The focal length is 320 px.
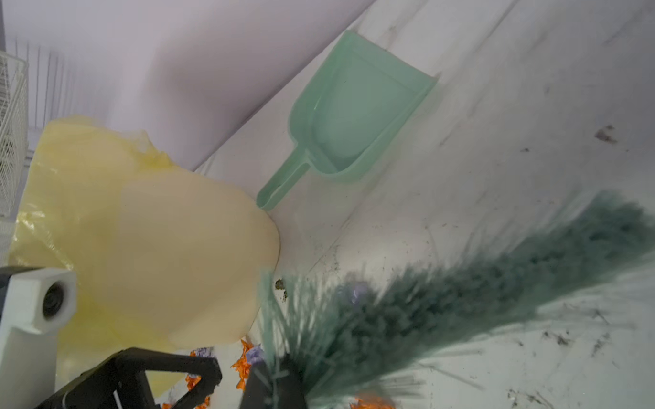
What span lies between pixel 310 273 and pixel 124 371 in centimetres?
19.6

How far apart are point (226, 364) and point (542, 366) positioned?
14.76 inches

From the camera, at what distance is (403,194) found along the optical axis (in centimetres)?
29.5

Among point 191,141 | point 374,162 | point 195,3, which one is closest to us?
point 374,162

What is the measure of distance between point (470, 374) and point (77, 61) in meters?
0.591

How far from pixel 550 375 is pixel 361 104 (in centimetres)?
25.0

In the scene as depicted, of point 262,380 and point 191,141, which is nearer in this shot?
point 262,380

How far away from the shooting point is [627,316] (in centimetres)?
19.2

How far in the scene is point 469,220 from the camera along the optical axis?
0.253 m

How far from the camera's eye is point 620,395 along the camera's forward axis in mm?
189

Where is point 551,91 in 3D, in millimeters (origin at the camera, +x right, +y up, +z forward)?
(139, 68, 232)

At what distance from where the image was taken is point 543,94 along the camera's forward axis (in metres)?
0.235

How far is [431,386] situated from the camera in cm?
25.0

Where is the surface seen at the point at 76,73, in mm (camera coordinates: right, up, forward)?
(-398, 196, 444)

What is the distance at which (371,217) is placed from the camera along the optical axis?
0.316 metres

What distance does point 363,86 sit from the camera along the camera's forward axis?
1.153ft

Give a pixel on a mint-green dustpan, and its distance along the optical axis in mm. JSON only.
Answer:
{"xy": [358, 114], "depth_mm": 351}

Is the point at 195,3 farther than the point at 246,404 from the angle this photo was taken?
Yes
